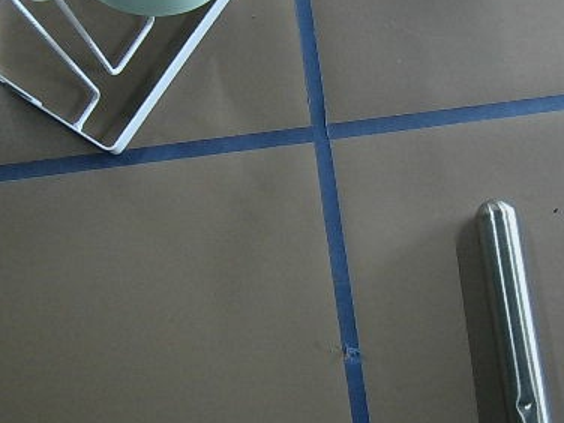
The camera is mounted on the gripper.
> Depth estimate for pixel [449, 186], please. Reply in plain English.
Seen from the camera, pixel [449, 186] lies at a depth of 419 millimetres.
> Could you estimate how far pixel [194, 200] is from the camera? Reply in plain English.
From the lens, pixel [194, 200] is about 426 millimetres away.
> Depth estimate for pixel [195, 117], please. Reply in plain English.
Judging by eye, pixel [195, 117] is 432 millimetres from the camera.
> Report the depth value at pixel [201, 176]. Reply in plain English.
The range from the camera to pixel [201, 176] is 427 millimetres.
> What's the spatial distance between pixel [24, 327] and pixel [194, 200]? Reply in plain English.
A straight line from pixel [24, 327] to pixel [194, 200] would be 121 millimetres long.
> How far away from the viewer does pixel [24, 327] sit? Reply in plain English.
The z-distance from the camera to pixel [24, 327] is 420 millimetres.
